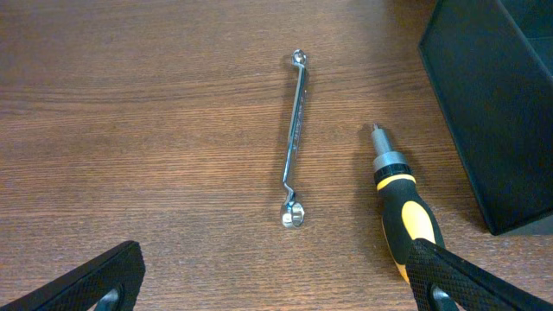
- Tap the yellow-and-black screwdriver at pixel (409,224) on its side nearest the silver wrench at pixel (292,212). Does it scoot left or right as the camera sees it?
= right
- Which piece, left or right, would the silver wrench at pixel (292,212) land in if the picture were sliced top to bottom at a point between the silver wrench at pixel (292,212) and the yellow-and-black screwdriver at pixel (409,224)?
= left
